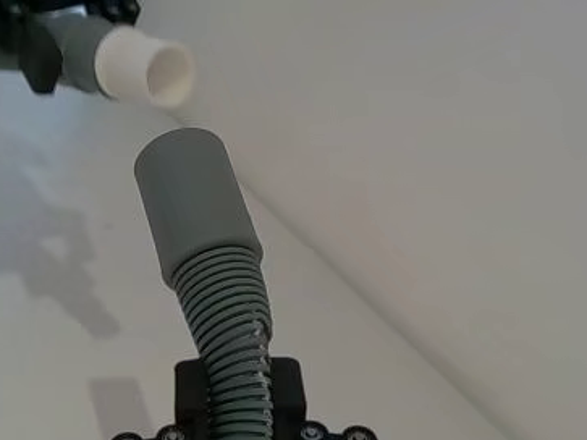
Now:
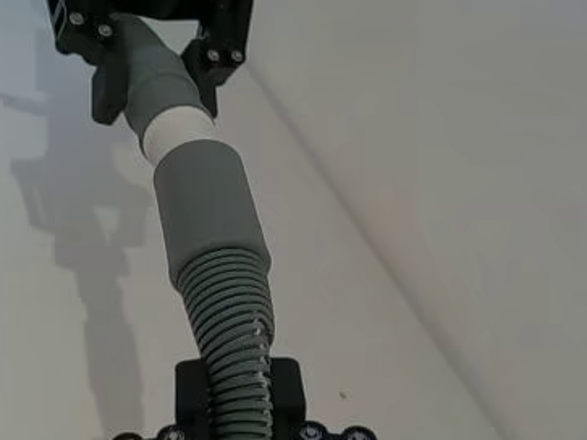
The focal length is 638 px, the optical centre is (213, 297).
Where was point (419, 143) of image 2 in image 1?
[359, 178]
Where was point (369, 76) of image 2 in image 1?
[296, 125]
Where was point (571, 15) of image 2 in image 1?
[472, 28]
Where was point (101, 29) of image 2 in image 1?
moved
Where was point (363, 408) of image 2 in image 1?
hidden
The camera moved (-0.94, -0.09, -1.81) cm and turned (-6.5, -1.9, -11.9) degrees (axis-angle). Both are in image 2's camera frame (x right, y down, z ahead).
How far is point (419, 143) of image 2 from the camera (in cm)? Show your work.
In image 1: (359, 178)
Lens distortion: small
Corrected for the turn = (359, 178) rotated by (6.5, 1.9, 11.9) degrees = (415, 137)
Shift in y = 137 - 143 = -6 px, too small to triangulate
Estimated depth: about 56.7 cm
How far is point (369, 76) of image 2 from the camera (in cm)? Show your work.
In image 1: (296, 125)
Lens distortion: small
Corrected for the turn = (296, 125) rotated by (6.5, 1.9, 11.9) degrees = (364, 68)
Shift in y = 68 - 76 = -8 px, too small to triangulate
Estimated depth: about 60.7 cm
